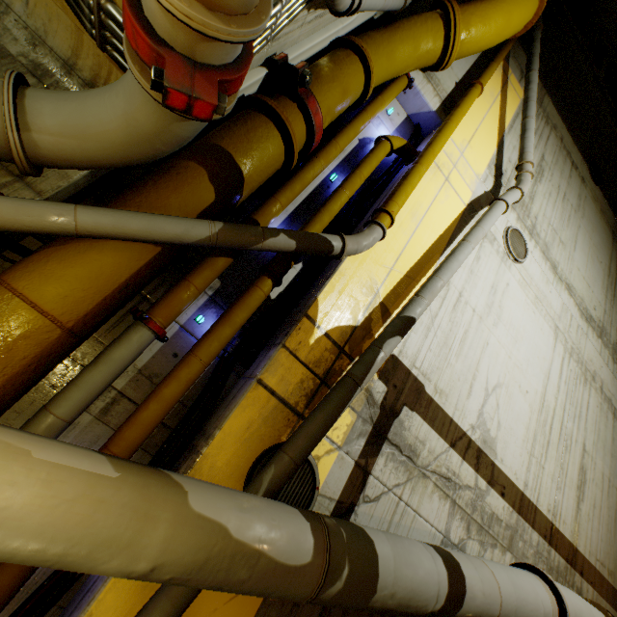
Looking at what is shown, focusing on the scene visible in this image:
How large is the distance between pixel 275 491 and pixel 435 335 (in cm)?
327

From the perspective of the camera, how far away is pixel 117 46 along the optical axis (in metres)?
2.31

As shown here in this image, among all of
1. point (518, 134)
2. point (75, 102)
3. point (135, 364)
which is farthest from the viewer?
point (518, 134)

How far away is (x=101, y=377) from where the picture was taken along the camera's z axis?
101 inches

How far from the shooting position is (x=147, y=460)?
297 centimetres

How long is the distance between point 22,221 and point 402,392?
13.9 ft

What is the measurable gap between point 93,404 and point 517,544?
6323 mm

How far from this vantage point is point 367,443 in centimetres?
376

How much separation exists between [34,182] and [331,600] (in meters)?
3.81

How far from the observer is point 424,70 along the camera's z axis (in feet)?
19.5

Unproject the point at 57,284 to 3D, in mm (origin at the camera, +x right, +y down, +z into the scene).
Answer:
(-1854, -174, 2277)

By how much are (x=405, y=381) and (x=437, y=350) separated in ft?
2.80

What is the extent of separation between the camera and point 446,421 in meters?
4.54

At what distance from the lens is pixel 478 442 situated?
4.82 meters

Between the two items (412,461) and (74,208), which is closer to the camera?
(74,208)

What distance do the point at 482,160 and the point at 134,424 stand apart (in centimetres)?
764

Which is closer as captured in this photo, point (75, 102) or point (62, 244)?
point (75, 102)

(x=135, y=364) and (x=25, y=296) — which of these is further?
(x=135, y=364)

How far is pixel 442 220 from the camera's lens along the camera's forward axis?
17.7 feet

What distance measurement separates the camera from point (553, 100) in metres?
9.50

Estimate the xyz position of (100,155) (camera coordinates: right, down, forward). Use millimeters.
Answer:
(-1471, -1082, 2184)

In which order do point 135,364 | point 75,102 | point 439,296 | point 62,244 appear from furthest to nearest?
1. point 439,296
2. point 135,364
3. point 62,244
4. point 75,102

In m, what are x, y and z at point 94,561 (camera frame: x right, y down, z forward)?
(-0.99, 1.17, 1.43)
